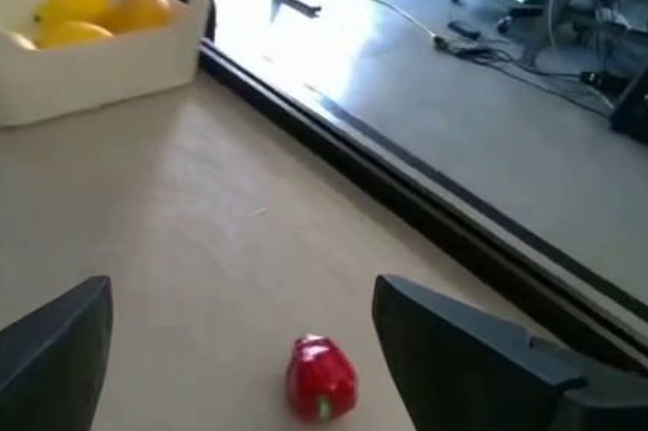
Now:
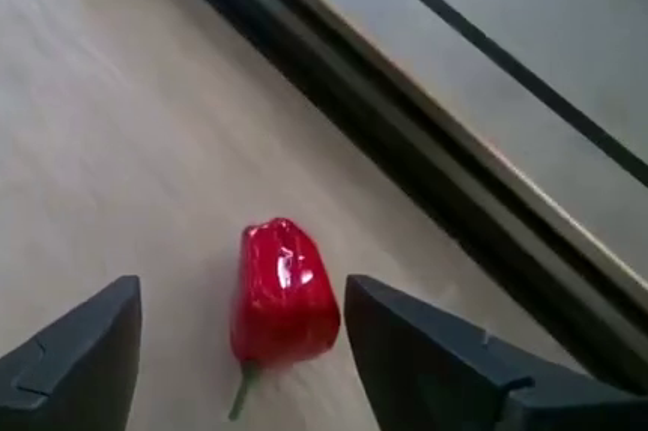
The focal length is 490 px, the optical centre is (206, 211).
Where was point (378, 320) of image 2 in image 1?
on the gripper
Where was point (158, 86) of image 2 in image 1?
[356, 238]
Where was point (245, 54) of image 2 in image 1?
[400, 224]
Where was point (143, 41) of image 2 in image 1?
[343, 215]
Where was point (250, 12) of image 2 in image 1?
[403, 202]
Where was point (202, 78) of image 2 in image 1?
[379, 235]
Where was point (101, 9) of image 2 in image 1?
[318, 199]
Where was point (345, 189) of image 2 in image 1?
[471, 295]
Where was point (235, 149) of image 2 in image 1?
[405, 271]
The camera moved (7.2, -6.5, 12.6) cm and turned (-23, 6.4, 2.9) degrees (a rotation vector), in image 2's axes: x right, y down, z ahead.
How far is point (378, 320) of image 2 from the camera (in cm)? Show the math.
Same point in image 1: it moves with the camera, so can't triangulate
Depth: about 9.0 cm
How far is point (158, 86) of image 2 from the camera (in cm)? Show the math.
Same point in image 1: (356, 238)
Lens distortion: small
With the camera's turn undone = (356, 238) rotated by (23, -6.4, -2.9) degrees = (301, 29)
Shift in x = 301 - 158 = 143 px
Pixels from centre = 301 - 206 = 95 px
Depth = (focal length * move right - pixels from centre * move ahead) / shift = (490 * 7.2 - 95 * 12.6) / 143 = (3528 - 1197) / 143 = 2331 / 143 = 16.3 cm
